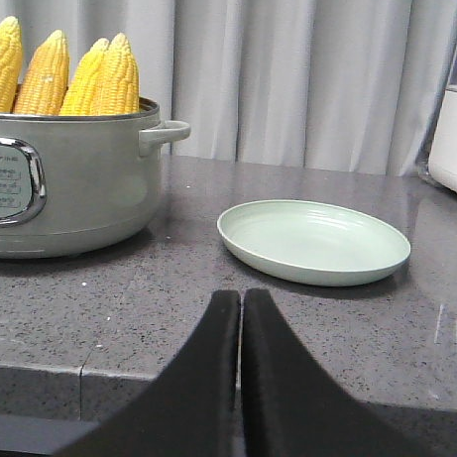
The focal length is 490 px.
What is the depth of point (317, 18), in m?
0.841
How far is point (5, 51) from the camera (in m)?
0.526
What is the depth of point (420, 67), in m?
0.866
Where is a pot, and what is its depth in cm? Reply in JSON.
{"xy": [24, 186], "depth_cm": 39.3}
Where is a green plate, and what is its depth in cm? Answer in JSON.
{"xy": [297, 241], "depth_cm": 53.9}
